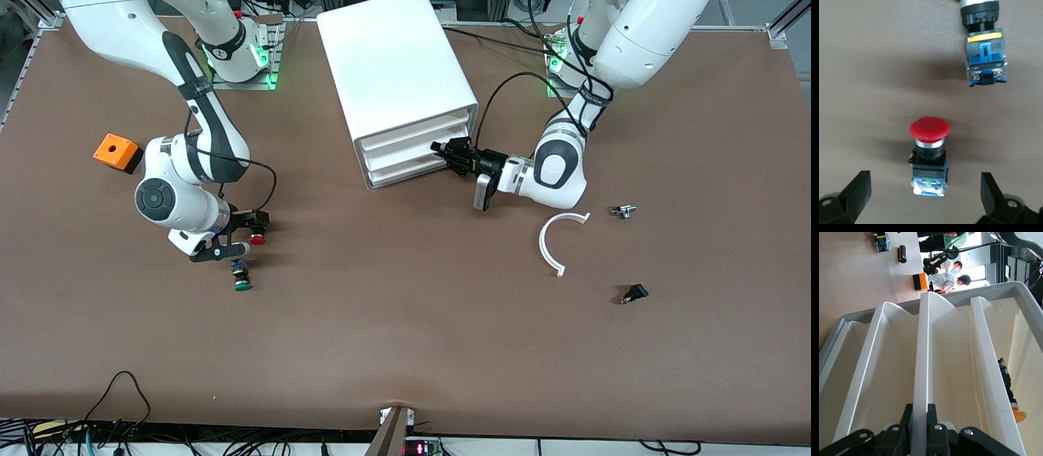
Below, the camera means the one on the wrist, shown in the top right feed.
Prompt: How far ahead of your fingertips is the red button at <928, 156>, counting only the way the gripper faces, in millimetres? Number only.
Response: 16

